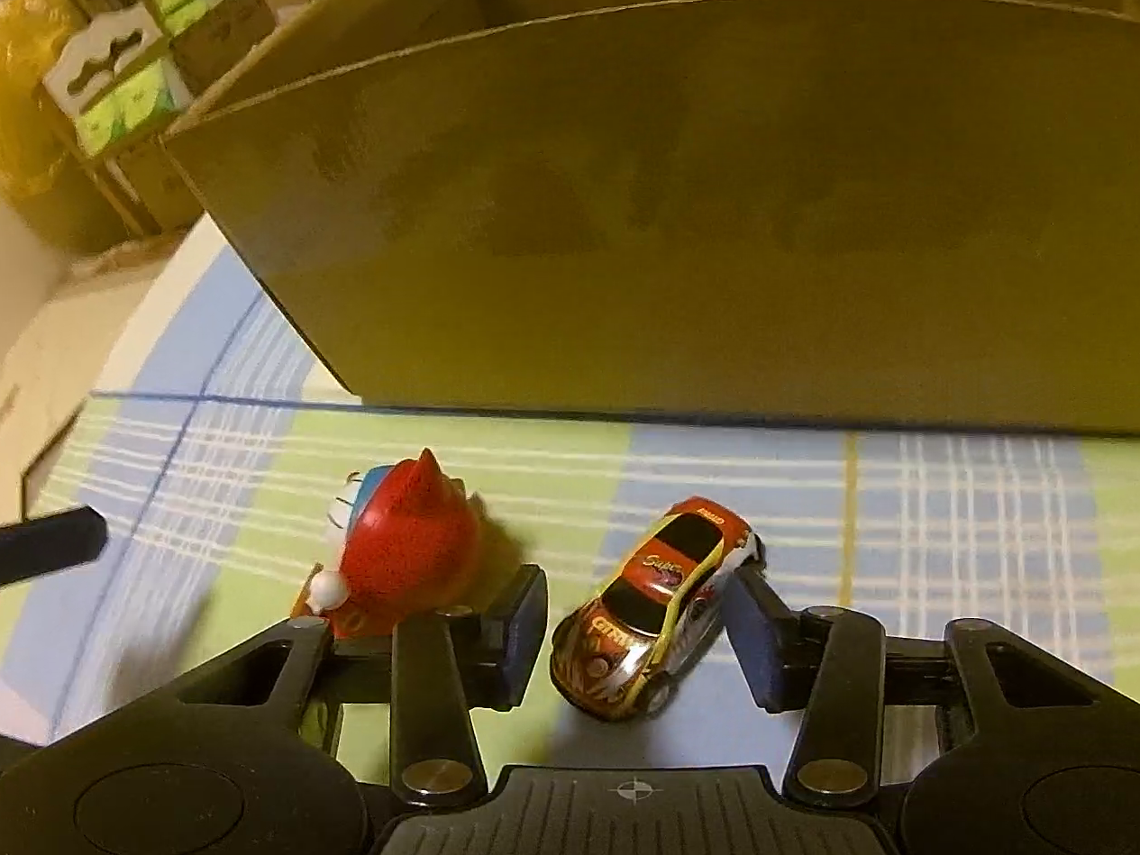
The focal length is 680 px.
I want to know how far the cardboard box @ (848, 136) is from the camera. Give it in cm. Approximately 11.6 cm
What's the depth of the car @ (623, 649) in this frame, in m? Approximately 0.153 m
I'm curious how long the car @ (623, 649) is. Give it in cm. Approximately 6.2 cm
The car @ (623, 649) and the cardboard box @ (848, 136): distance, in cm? Approximately 12.2 cm
